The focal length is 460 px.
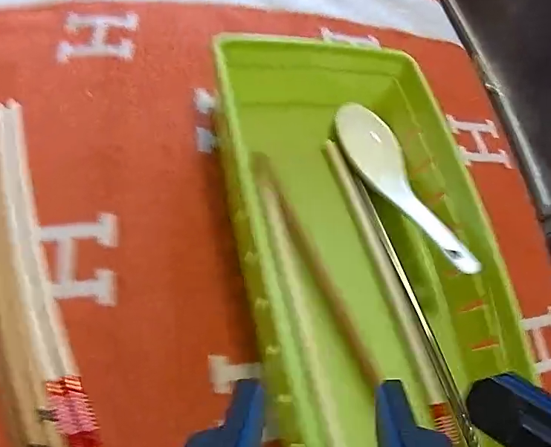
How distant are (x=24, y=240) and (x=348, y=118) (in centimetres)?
18.4

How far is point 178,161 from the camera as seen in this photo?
23.1cm

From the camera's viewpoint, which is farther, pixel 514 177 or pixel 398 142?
pixel 514 177

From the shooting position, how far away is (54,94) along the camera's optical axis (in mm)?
230

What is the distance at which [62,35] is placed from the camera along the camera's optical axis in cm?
25.0

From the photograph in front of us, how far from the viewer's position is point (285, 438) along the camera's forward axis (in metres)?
0.18

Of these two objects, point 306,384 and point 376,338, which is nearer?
point 306,384

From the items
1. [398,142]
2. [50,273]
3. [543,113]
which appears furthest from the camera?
[543,113]

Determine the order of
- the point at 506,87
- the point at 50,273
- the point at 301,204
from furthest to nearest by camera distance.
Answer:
the point at 506,87 > the point at 301,204 > the point at 50,273

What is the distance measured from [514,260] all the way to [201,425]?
216mm

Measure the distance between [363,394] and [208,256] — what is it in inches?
3.83

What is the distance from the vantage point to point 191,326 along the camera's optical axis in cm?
19.6

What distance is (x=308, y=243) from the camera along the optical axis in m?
0.23

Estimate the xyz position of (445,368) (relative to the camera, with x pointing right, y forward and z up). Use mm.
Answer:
(85, 211, -72)

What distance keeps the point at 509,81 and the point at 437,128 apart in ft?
1.96

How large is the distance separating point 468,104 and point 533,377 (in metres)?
0.22

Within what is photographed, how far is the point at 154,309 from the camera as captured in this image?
19.5 cm

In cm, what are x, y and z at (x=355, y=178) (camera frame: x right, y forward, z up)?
(4.3, 24.5, 2.5)

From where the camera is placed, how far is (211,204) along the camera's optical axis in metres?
0.23

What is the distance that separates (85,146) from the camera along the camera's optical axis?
22.1 cm

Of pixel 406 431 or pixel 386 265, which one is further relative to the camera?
pixel 386 265

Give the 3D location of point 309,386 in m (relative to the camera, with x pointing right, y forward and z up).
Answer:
(0.015, 0.193, -0.072)

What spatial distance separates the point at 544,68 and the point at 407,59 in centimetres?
53.8
